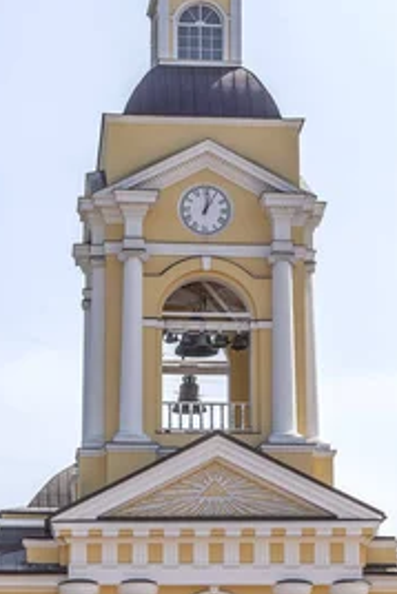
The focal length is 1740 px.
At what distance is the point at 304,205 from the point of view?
143 ft

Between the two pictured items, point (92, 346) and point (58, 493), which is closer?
point (92, 346)

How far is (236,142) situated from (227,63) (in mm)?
2745

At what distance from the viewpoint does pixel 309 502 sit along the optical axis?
39.4 m

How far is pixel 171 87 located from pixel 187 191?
10.3ft

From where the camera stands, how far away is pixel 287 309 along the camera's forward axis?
4247 cm

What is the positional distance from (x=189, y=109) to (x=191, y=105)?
0.49 feet

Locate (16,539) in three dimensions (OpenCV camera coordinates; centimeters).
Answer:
(-504, 671, 4800)

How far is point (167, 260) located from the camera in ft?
141

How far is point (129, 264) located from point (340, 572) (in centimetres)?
916

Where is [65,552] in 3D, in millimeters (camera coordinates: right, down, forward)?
(-3020, 5799, 39275)

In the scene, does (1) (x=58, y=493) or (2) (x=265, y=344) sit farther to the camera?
(1) (x=58, y=493)

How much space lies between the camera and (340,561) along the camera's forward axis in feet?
128

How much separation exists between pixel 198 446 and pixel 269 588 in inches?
141

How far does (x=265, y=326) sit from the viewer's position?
140ft

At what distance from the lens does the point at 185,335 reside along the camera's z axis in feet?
144

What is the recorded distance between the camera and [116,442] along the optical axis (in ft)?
134

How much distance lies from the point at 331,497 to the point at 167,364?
6355 mm

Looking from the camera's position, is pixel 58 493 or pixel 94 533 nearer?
pixel 94 533

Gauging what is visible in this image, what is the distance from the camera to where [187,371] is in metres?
43.6

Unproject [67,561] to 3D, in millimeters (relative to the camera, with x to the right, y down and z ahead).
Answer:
(-2956, 5972, 39074)
